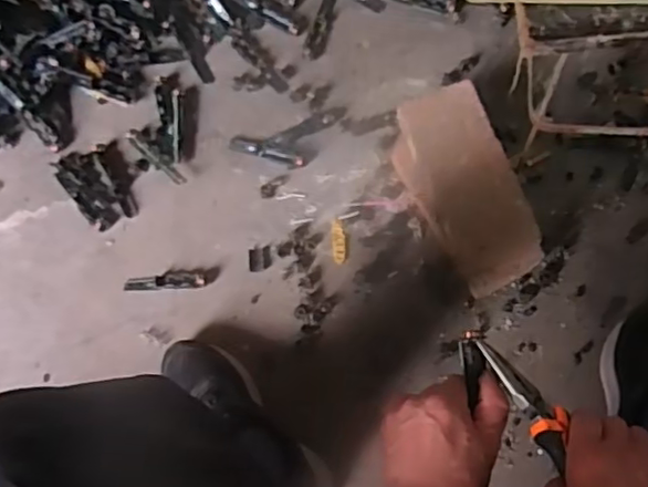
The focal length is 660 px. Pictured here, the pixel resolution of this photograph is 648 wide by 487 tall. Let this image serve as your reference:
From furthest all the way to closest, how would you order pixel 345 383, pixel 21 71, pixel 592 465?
pixel 21 71
pixel 345 383
pixel 592 465

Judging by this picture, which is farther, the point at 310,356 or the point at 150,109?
the point at 150,109

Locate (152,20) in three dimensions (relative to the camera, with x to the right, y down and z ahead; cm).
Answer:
(-21.0, -27.8, 94.8)

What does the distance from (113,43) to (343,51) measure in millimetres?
289

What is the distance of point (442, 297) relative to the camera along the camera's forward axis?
81.8 cm

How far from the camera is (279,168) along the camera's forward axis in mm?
900

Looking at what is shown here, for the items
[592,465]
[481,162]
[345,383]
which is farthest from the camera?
[345,383]

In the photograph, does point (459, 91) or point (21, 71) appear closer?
point (459, 91)

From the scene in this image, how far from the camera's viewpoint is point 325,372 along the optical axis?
2.712ft

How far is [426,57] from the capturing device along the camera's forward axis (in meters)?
0.92

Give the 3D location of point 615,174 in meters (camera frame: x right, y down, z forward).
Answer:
(0.386, -0.092, 0.837)

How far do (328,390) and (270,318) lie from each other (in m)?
0.12

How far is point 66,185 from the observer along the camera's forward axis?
2.992 ft

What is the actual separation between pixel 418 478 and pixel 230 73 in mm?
680

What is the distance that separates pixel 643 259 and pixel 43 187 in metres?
0.77

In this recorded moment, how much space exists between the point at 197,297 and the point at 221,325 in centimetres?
4.7

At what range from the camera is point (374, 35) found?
939 mm

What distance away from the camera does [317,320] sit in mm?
831

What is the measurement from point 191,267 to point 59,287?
0.529ft

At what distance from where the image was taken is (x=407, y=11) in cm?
94.7

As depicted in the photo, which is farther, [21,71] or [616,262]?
[21,71]

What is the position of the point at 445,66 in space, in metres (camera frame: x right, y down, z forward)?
(0.167, -0.233, 0.906)

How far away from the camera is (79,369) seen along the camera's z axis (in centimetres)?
85.3
